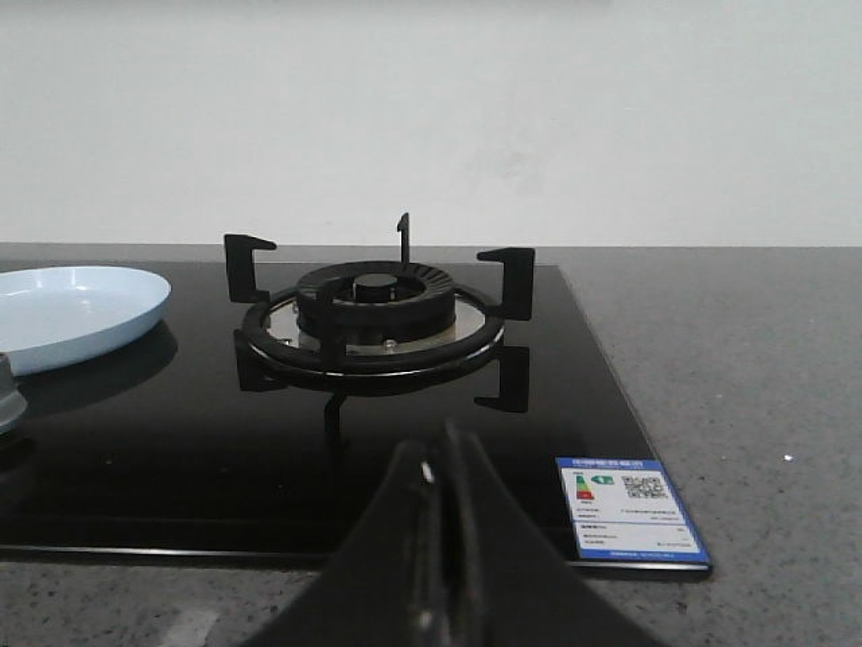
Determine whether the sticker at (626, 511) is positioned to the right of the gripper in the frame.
yes

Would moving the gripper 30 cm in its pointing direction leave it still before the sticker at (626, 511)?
no

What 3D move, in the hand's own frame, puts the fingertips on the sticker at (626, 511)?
Shift 7.6 cm right, 9.8 cm down and 12.3 cm forward.

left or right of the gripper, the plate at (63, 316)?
I'd say left.

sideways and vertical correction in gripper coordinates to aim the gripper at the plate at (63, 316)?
To line the gripper up with the plate at (63, 316) in its own frame, it should move 26.5 cm left and 10.2 cm down.

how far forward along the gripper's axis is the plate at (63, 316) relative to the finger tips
Around 34.5 cm to go.

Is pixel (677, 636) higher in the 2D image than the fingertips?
No.

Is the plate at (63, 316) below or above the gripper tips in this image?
The plate at (63, 316) appears above the gripper tips in the image.

